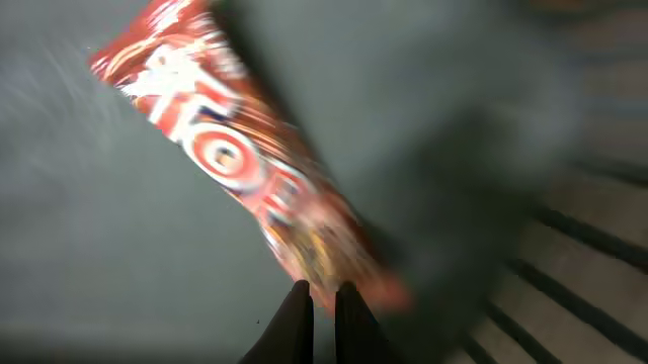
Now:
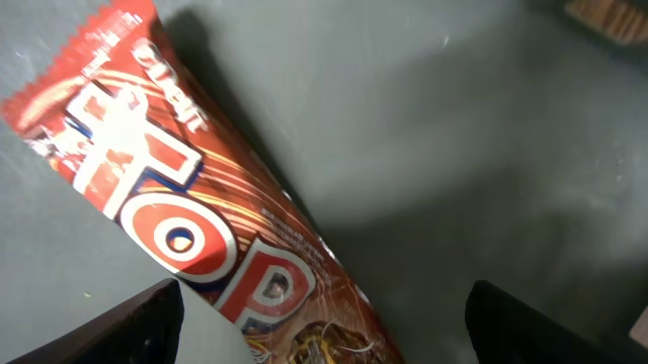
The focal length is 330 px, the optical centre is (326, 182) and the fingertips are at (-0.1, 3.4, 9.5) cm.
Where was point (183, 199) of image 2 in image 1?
[226, 128]
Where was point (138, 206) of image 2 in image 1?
[194, 132]
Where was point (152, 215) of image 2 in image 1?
[204, 139]
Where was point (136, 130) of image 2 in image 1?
[194, 78]
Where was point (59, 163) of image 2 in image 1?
[139, 101]
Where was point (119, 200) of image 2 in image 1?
[182, 127]
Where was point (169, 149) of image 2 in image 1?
[216, 92]
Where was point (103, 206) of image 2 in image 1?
[170, 132]
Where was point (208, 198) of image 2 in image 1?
[243, 128]
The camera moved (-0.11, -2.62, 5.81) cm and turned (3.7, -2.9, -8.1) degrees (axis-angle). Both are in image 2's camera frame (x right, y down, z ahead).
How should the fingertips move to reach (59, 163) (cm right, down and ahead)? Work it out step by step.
Match in image 1: (139, 101)
Lens distortion: small
With the camera's turn undone = (139, 101) rotated by (-3.7, 2.9, 8.1) degrees = (174, 102)
Parallax in x = 174 - 59 = 115 px
Pixels from centre = 174 - 326 = -152 px
Depth = (focal length * move right - pixels from centre * move ahead) / parallax = (330 * (-0.11) - (-152) * 5.81) / 115 = (-36.3 - (-883.12)) / 115 = 846.82 / 115 = 7.4 cm
Right of the camera = (x - centre x) * depth / focal length = (59 - 326) * 7.4 / 330 = -6.0 cm
Down from the camera = (y - centre y) * depth / focal length = (163 - 182) * 7.4 / 330 = -0.4 cm
From the fingertips = (right, down, depth) - fingertips = (-6.0, -0.4, 7.4) - (-0.1, 3.4, 9.5) = (-5.9, -3.8, -2.1) cm
Would closing now pinch that exact spot? no
